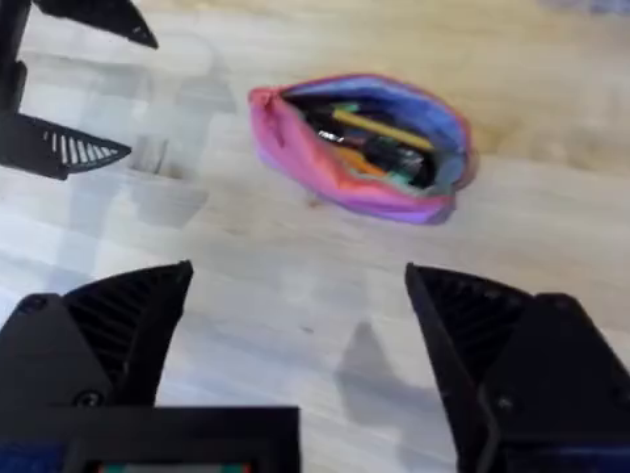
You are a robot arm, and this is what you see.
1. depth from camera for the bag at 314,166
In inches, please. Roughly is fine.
17 in
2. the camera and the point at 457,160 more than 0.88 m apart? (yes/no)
no
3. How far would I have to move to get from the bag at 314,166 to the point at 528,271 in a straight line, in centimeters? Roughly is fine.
21 cm
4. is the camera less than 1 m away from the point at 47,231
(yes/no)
yes
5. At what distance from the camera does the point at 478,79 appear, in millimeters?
495 mm
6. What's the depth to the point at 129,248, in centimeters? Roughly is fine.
54 cm
